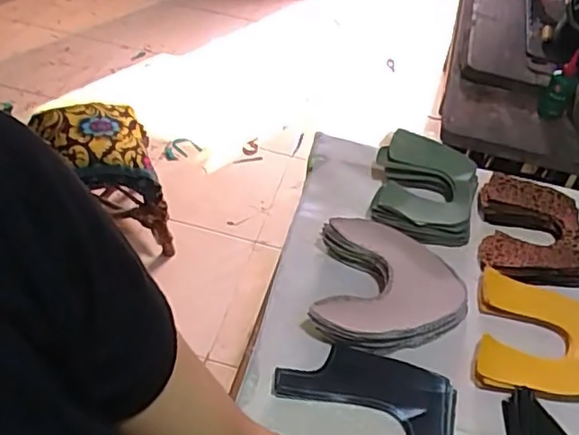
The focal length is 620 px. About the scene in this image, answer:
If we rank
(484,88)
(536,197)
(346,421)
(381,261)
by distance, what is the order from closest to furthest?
1. (346,421)
2. (381,261)
3. (536,197)
4. (484,88)

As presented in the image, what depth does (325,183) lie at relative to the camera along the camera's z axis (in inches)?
35.41

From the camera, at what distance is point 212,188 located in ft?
6.58

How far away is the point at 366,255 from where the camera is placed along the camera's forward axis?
0.76 meters

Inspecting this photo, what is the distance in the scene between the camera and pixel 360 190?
881 millimetres

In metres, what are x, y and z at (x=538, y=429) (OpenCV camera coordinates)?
(0.254, 0.216, 0.627)

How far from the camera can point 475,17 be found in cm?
126.8

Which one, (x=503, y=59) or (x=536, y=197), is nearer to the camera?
(x=536, y=197)

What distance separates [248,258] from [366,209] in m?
1.04

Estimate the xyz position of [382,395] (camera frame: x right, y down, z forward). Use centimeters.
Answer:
(9.8, 18.8, 65.1)

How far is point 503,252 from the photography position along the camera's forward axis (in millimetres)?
794

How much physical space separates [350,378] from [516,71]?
0.76 meters

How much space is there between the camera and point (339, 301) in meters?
0.69

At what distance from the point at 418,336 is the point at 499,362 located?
90 mm

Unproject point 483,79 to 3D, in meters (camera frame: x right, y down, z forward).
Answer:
(0.352, -0.251, 1.118)

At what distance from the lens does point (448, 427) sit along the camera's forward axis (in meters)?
0.63

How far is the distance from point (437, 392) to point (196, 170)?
152.3 cm

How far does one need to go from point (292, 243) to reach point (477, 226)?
263 millimetres

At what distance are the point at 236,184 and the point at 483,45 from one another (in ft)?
3.22

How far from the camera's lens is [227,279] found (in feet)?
5.95

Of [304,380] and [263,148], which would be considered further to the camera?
[263,148]

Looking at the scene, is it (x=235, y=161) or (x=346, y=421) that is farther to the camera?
(x=235, y=161)

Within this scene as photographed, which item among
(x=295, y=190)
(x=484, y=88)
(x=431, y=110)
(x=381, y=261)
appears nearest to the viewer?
(x=381, y=261)
